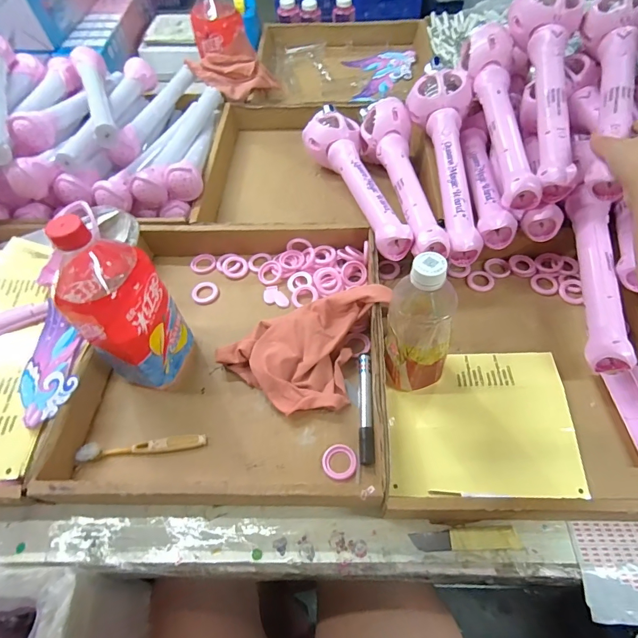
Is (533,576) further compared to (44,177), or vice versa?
(44,177)

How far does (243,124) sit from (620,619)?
0.909 m

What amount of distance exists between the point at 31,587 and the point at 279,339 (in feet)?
1.064

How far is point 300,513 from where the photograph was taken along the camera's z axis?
16.21 inches

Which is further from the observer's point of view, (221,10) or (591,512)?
(221,10)

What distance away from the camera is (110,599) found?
0.427 meters

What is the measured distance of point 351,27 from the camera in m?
0.985

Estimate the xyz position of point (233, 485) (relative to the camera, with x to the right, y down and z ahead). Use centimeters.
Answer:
(-8.0, 15.8, 37.6)

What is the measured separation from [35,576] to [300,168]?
0.664 m

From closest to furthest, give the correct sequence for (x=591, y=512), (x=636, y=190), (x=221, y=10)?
(x=591, y=512) < (x=636, y=190) < (x=221, y=10)

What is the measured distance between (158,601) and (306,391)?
362 millimetres

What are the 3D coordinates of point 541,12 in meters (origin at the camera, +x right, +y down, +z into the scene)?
(0.316, -0.433, 0.569)

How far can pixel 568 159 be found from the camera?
1.642 feet

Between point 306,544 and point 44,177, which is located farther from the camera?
point 44,177

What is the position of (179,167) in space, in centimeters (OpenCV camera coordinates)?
(-20.4, -22.2, 60.9)

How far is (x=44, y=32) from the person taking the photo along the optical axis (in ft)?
2.601

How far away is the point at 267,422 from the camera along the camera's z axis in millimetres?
468

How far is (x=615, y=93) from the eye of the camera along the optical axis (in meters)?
0.501

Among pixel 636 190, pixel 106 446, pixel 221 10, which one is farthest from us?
pixel 221 10

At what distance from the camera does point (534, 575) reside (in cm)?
36.6

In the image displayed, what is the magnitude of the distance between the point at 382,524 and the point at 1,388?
1.468ft

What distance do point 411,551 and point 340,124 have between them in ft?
2.064

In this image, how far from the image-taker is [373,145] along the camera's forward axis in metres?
0.676
